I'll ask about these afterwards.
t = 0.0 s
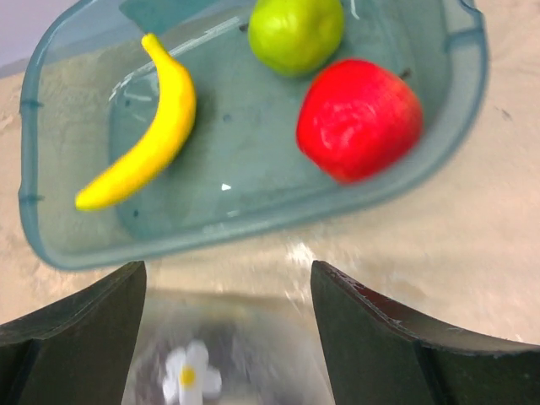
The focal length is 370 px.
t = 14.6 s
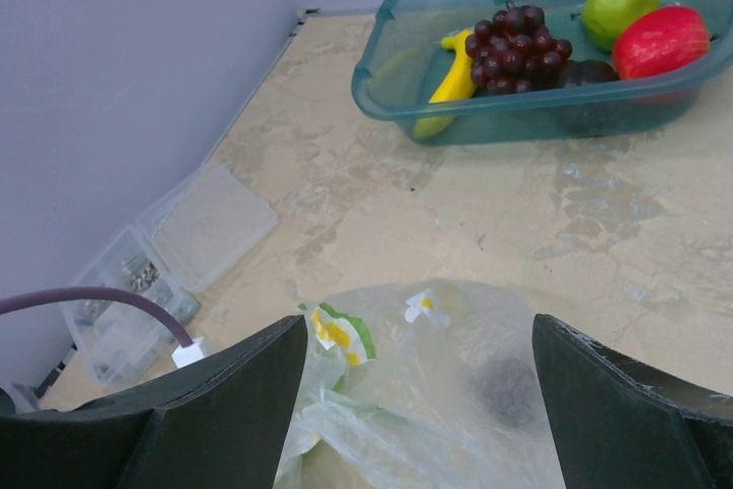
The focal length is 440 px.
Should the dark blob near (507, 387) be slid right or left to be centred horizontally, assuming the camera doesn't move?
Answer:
Left
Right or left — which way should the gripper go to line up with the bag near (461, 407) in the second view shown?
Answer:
Right
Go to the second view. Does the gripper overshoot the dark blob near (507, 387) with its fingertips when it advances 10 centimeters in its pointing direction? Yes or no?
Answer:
Yes
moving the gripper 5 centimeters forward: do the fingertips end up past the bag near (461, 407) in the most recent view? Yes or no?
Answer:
No
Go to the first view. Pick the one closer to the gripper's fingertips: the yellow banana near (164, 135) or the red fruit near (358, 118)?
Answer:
The red fruit
